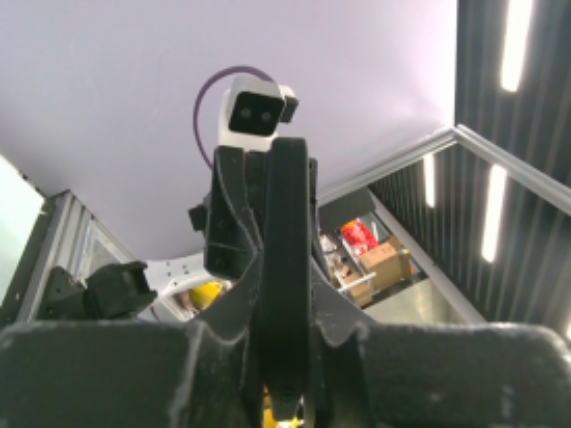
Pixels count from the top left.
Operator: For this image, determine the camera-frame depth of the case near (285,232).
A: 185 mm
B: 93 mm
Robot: B
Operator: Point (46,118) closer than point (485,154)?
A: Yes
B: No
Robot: A
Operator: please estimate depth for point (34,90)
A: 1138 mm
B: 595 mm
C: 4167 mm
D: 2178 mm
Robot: B
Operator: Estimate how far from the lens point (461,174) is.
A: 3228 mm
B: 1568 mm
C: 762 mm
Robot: A
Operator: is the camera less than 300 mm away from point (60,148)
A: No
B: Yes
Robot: A
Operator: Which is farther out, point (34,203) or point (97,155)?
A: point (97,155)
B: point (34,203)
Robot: A
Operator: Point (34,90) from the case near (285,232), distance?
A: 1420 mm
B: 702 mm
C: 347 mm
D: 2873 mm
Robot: B
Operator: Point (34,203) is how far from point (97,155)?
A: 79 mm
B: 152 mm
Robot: B
